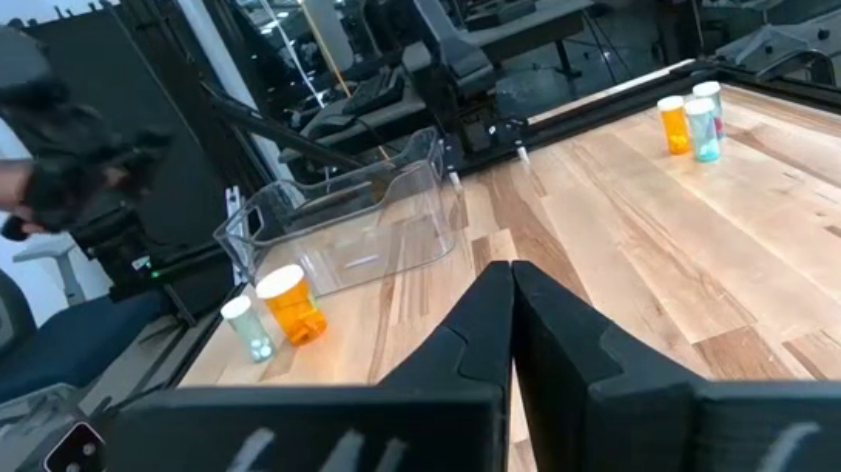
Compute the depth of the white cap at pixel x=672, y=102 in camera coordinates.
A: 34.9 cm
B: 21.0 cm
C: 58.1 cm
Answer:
C
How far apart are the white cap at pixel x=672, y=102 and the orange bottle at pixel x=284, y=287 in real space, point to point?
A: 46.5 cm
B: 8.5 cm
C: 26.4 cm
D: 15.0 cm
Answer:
A
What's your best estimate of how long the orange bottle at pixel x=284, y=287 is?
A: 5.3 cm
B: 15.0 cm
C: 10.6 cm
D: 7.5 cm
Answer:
D
